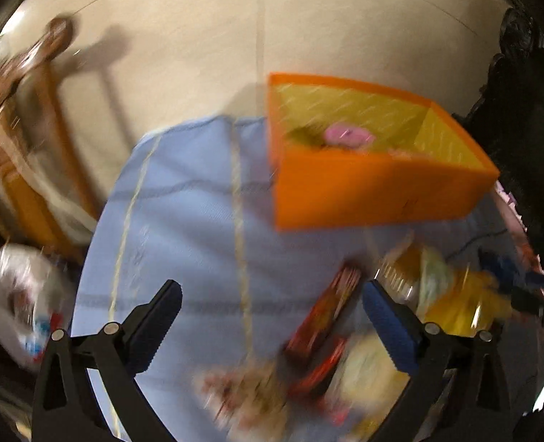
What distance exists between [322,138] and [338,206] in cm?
19.1

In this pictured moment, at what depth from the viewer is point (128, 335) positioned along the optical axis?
60mm

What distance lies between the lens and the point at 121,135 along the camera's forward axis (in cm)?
37.2

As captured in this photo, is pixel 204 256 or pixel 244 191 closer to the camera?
pixel 204 256

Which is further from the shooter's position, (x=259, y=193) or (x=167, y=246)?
(x=259, y=193)

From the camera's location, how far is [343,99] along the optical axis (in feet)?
1.046

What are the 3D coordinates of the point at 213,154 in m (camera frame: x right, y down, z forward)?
(-0.091, -0.104, 0.325)

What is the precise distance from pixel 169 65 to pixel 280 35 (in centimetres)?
19.1

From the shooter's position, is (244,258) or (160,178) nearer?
(244,258)

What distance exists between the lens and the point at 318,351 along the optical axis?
17.6 centimetres

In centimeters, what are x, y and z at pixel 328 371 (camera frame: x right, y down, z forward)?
(4.8, 12.8, 15.2)

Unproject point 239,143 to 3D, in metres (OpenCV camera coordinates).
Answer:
(-0.052, -0.126, 0.343)

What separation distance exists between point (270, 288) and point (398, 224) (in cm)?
19.1

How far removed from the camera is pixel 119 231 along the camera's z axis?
24.4 cm

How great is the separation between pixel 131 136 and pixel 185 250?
331 millimetres

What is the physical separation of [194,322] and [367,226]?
22.8 cm

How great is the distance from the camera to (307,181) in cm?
18.5

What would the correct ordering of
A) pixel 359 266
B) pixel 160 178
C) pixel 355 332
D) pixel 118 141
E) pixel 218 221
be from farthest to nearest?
1. pixel 118 141
2. pixel 160 178
3. pixel 218 221
4. pixel 359 266
5. pixel 355 332

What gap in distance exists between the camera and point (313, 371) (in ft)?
0.524

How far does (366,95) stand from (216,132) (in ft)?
0.875

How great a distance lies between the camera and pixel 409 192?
20.6cm

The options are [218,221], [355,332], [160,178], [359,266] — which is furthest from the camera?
[160,178]

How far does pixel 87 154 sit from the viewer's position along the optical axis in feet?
1.273
